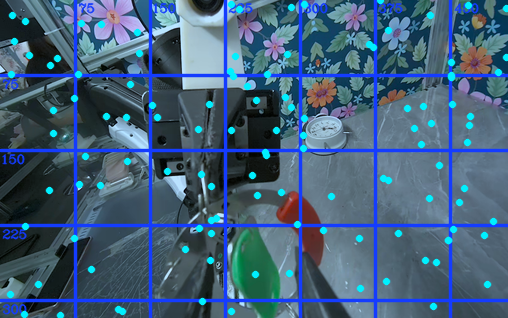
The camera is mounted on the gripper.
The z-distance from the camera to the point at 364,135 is 61.5 centimeters.
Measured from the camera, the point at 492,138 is 48.4 centimeters away.
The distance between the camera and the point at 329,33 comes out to 61.3 centimeters.
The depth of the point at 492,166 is 44.0 centimeters.
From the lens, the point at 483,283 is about 32.6 centimeters away.
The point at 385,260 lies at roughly 38.4 centimeters from the camera.
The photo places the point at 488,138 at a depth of 48.9 centimeters.
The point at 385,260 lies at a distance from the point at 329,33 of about 56.2 centimeters.
